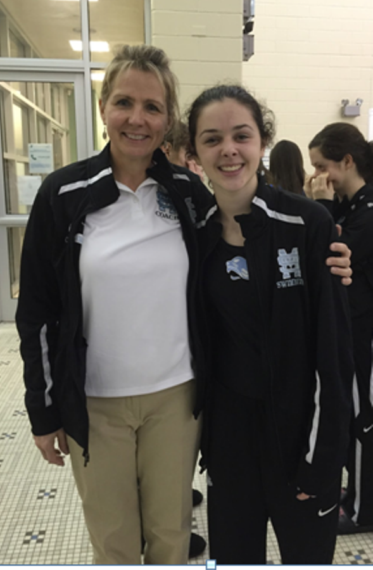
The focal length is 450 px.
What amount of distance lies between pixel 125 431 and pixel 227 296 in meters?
0.46

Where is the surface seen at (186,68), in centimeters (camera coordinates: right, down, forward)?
(0, -181, 374)

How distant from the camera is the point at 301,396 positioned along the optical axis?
117cm

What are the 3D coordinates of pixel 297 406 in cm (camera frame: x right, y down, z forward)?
(29, 31, 116)

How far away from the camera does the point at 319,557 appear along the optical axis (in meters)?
1.18

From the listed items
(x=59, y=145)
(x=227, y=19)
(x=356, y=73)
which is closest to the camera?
(x=227, y=19)

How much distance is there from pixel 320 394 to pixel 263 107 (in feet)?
2.65

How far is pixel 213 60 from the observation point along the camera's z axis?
12.3 feet

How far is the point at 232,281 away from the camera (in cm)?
118

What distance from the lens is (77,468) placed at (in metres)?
1.26

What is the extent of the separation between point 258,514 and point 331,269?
0.71 m

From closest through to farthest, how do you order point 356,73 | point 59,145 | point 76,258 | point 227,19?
1. point 76,258
2. point 227,19
3. point 59,145
4. point 356,73

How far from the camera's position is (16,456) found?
2.38 m

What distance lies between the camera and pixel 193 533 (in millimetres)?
1814

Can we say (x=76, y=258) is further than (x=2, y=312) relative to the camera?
No

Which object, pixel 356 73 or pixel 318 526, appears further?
pixel 356 73

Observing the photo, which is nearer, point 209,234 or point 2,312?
point 209,234

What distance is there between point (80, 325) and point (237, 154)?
0.60 meters

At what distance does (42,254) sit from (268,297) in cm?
60

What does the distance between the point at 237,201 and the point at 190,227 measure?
144 mm

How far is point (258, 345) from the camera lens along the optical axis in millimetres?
1165

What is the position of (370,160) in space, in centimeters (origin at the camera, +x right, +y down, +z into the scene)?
(74, -50, 181)

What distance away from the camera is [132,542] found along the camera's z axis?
1284mm
